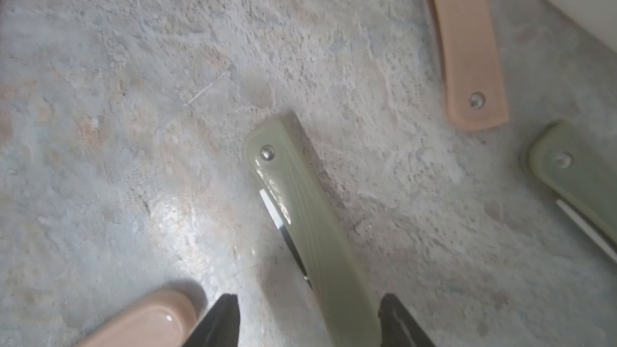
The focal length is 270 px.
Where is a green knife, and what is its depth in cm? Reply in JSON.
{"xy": [291, 193], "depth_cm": 10.4}
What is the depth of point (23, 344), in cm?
12.4
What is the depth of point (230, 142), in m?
0.120
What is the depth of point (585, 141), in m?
0.110
